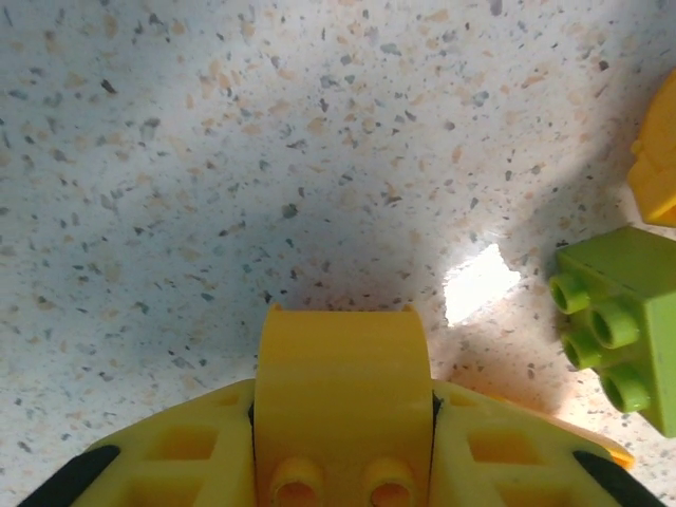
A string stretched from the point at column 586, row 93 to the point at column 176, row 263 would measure 4.1 inches.
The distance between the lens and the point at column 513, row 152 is 3.7 inches.
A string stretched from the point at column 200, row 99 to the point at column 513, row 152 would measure 2.8 inches.
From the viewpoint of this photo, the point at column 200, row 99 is 3.6 inches away.
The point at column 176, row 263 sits 4.0 inches from the camera.
